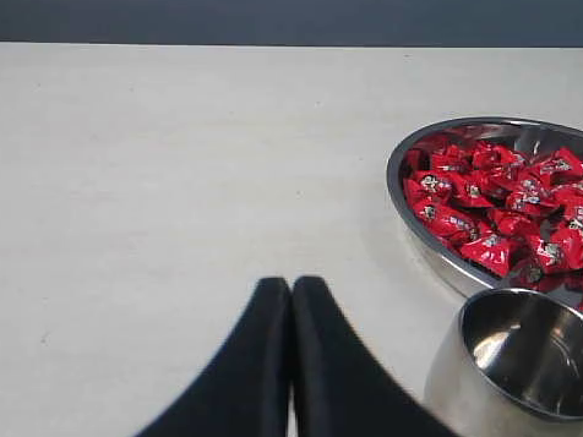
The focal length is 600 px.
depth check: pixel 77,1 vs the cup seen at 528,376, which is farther Pixel 77,1
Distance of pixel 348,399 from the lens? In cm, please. Approximately 7.7 cm
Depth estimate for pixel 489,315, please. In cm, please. Approximately 30.9 cm
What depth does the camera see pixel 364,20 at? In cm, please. Approximately 92.8 cm
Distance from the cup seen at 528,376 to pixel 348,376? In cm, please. Approximately 26.6 cm
